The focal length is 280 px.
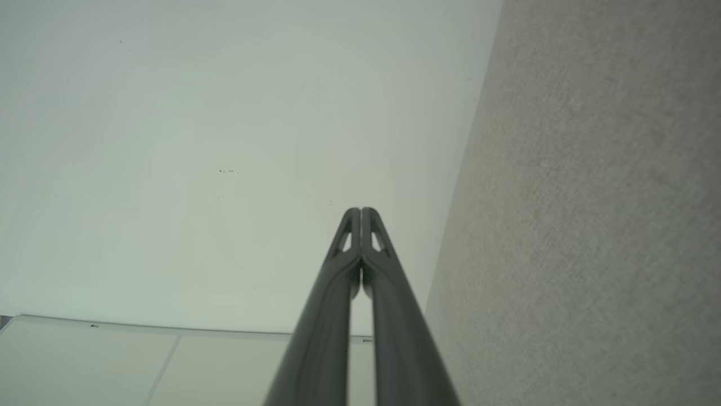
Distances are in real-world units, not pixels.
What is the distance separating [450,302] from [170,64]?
669 millimetres

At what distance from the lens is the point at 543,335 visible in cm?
20.6

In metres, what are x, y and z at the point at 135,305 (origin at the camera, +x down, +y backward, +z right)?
(0.407, -1.016, -0.850)

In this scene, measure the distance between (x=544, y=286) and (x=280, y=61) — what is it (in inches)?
21.12

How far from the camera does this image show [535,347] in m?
0.213

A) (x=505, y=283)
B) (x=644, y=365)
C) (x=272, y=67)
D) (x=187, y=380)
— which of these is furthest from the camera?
(x=187, y=380)

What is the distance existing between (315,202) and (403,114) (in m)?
0.307

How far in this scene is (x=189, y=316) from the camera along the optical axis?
103.1 cm

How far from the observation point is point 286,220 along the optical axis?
0.749m

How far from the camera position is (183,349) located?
2.845ft

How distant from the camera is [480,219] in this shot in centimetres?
32.2

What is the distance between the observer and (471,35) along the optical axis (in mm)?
479

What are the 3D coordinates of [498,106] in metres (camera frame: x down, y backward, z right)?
(-0.097, -0.285, 0.145)

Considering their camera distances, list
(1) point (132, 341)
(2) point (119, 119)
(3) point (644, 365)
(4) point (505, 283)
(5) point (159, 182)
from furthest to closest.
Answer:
(1) point (132, 341), (5) point (159, 182), (2) point (119, 119), (4) point (505, 283), (3) point (644, 365)

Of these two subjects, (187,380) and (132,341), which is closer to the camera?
(187,380)

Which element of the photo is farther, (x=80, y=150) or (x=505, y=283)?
(x=80, y=150)

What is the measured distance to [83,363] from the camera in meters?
0.776

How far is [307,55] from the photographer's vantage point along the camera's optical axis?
0.511m

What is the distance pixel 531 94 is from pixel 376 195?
0.484 m

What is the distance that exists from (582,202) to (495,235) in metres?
0.116

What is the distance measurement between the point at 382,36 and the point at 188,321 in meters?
1.189

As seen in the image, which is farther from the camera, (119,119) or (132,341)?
(132,341)

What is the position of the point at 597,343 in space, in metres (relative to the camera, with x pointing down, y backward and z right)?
(0.087, -0.158, 0.143)
